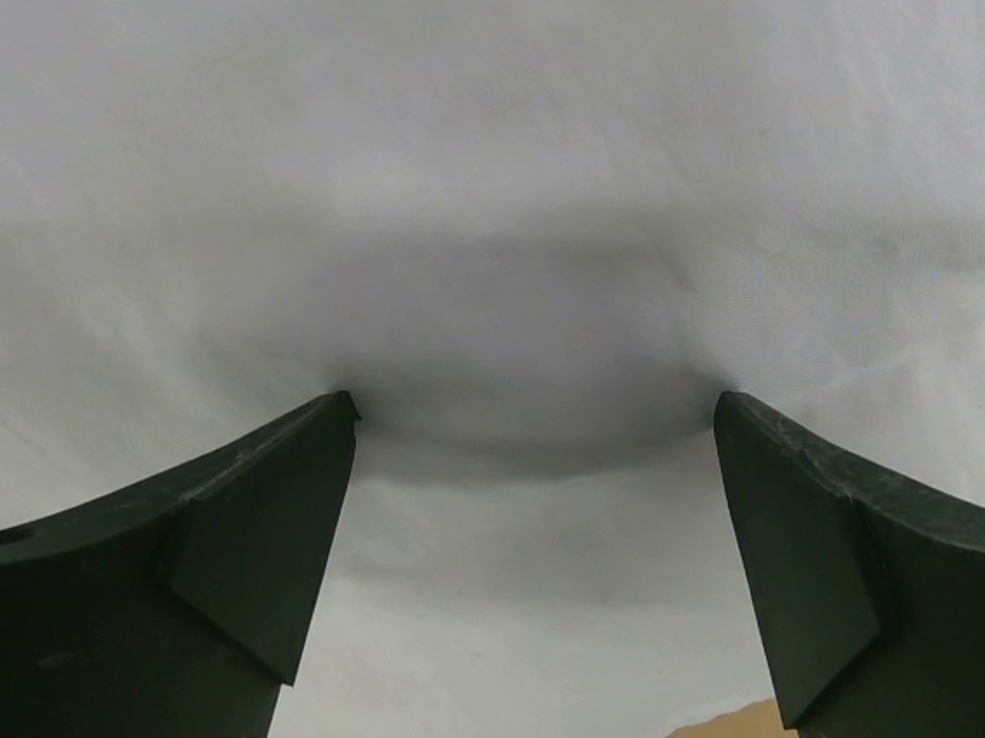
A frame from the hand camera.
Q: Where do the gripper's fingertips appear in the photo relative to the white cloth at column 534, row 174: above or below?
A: below
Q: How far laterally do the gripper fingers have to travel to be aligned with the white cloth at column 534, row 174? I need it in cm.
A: right by 0.1 cm
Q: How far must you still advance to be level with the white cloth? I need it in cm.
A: roughly 2.2 cm
